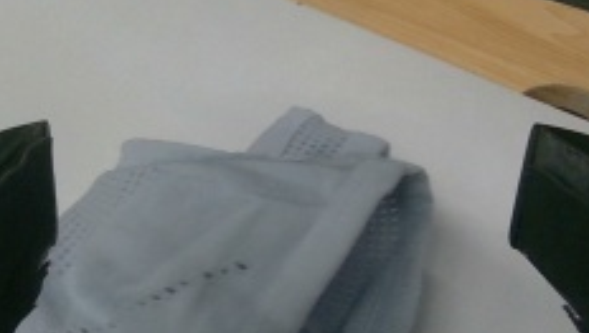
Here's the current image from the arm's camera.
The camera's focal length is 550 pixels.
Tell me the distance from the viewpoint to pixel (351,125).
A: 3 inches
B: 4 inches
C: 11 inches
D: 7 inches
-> C: 11 inches
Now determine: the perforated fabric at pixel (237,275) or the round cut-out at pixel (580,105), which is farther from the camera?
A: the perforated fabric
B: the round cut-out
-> B: the round cut-out
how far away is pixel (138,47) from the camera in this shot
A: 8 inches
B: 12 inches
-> B: 12 inches
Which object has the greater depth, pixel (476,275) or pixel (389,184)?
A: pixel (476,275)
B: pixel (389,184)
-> A: pixel (476,275)
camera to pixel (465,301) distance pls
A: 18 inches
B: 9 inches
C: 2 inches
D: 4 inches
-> B: 9 inches
